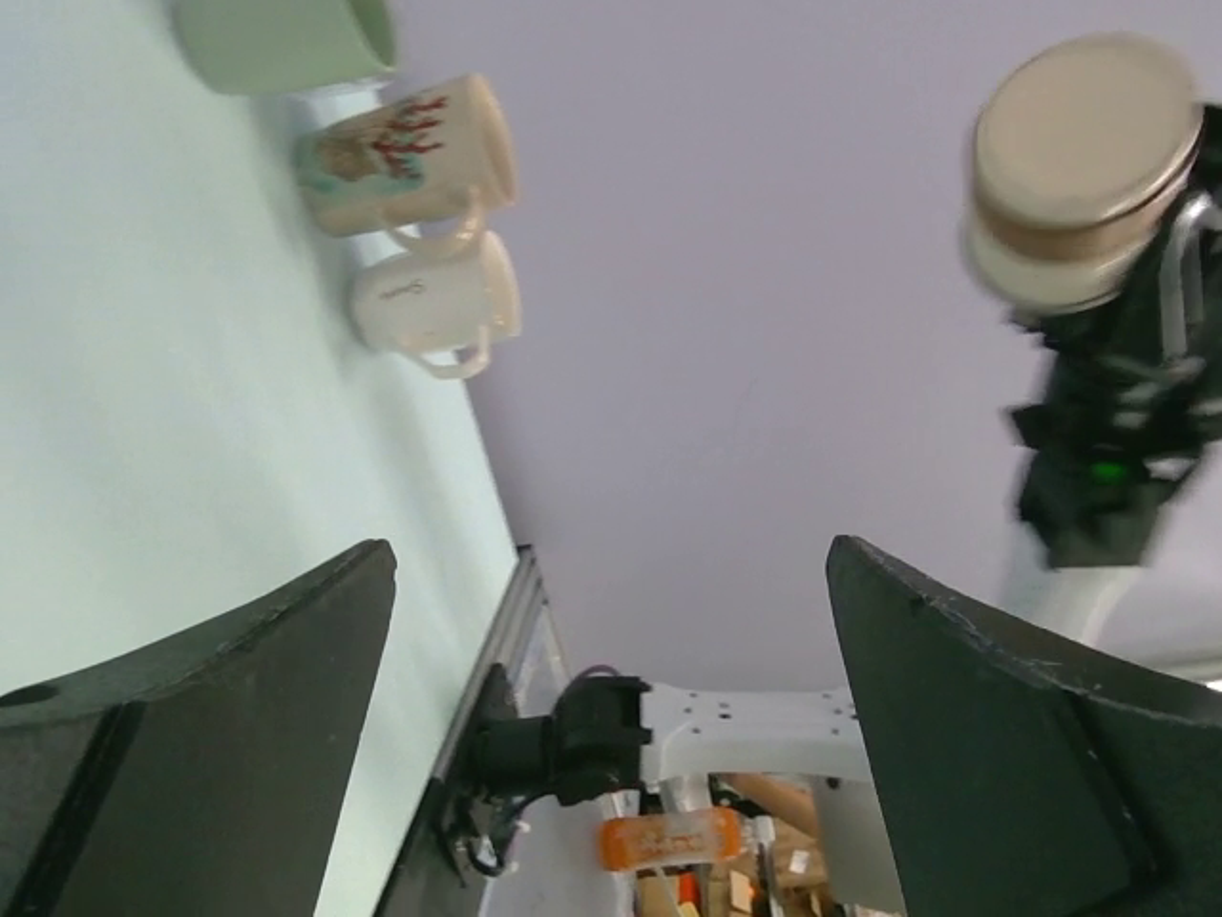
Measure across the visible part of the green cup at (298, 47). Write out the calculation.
Actual size ≈ 11.6 cm
Opposite edges: (182, 47), (394, 47)
Apparent size = 394 - 182 = 212 px
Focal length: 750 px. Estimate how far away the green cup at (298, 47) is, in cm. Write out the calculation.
Depth = focal length * actual size / apparent size = 750 * 11.6 / 212 = 41.0 cm
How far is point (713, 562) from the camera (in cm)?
90.8
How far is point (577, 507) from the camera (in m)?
0.891
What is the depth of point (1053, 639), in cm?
9.3
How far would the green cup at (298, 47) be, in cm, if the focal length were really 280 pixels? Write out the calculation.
Depth = focal length * actual size / apparent size = 280 * 11.6 / 212 = 15.3 cm
